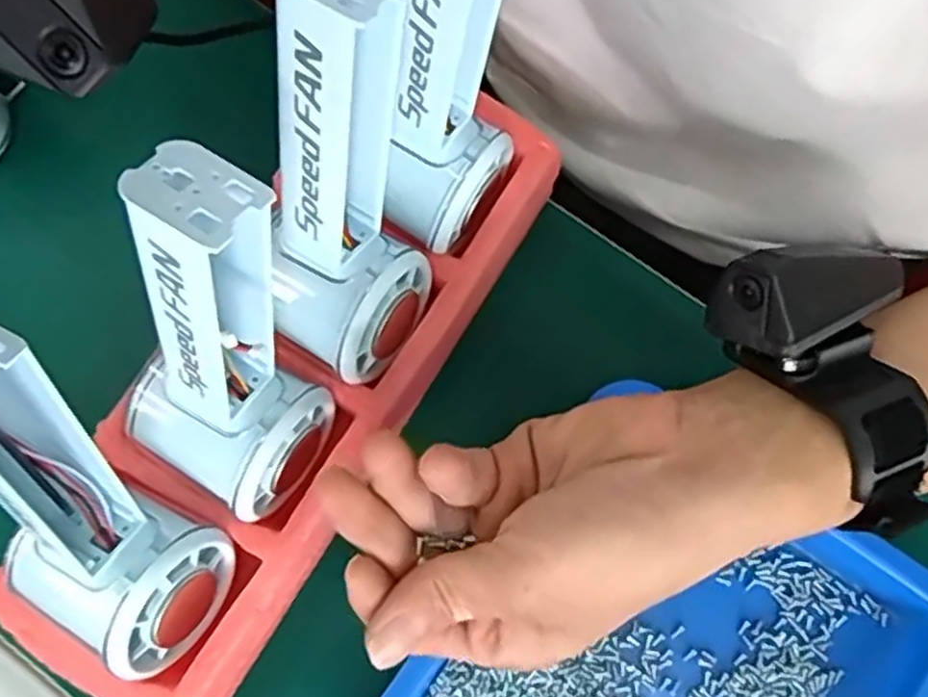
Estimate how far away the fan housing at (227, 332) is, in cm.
24.8
